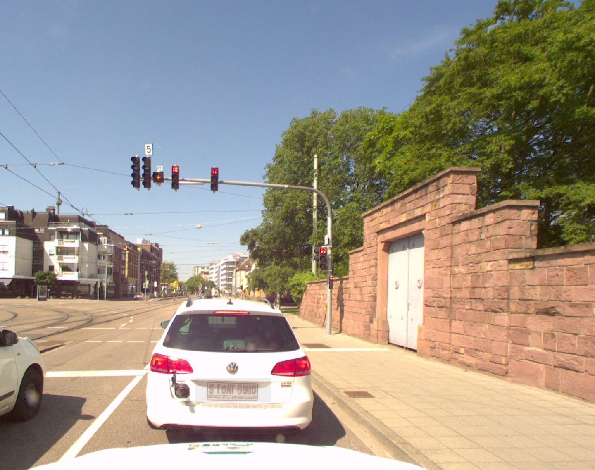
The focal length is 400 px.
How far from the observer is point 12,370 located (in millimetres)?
3703

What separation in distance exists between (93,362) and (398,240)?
8.44m

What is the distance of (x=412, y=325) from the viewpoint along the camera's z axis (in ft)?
34.8

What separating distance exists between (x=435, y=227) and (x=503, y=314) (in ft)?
8.77

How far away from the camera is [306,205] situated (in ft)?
86.4

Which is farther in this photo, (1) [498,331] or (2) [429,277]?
(2) [429,277]

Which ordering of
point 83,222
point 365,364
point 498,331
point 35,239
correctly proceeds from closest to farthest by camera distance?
point 498,331 < point 365,364 < point 35,239 < point 83,222

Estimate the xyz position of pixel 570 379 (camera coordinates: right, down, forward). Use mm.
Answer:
(3502, 1924, 5943)

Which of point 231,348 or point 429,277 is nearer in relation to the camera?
point 231,348

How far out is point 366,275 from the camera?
42.9 ft

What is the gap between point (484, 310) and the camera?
25.0ft

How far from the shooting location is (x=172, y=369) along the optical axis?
3687 millimetres

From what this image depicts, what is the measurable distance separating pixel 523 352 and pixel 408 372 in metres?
1.69

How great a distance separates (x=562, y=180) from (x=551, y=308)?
30.3 feet

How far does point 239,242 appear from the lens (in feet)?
98.1

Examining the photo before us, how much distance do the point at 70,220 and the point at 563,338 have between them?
76.6 meters

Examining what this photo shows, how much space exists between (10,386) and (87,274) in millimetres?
69867

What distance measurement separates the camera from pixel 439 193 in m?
9.29

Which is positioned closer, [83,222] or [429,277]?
[429,277]

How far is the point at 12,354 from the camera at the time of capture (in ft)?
12.2

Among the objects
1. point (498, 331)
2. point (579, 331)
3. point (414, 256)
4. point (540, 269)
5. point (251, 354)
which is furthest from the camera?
point (414, 256)

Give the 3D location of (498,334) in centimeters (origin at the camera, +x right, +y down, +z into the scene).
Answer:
(320, 165, 724)

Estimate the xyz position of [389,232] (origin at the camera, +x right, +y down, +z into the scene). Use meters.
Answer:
(2.37, 0.00, 11.87)
